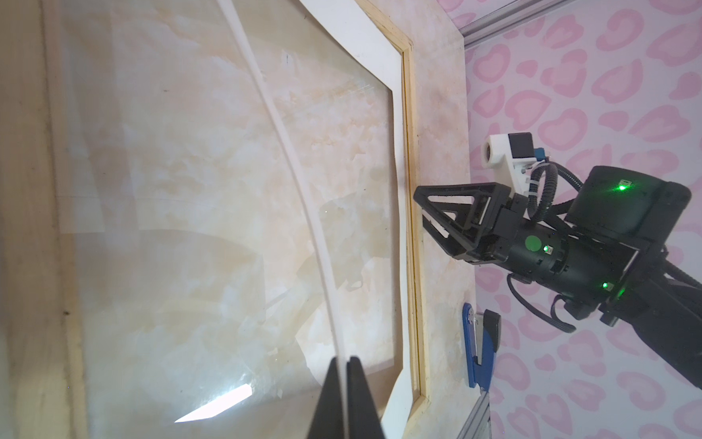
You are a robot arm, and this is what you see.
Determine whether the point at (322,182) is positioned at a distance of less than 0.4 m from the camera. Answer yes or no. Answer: yes
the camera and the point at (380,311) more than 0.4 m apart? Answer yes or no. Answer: no
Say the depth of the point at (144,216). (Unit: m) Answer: 0.140 m
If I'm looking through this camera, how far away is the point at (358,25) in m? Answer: 0.288 m
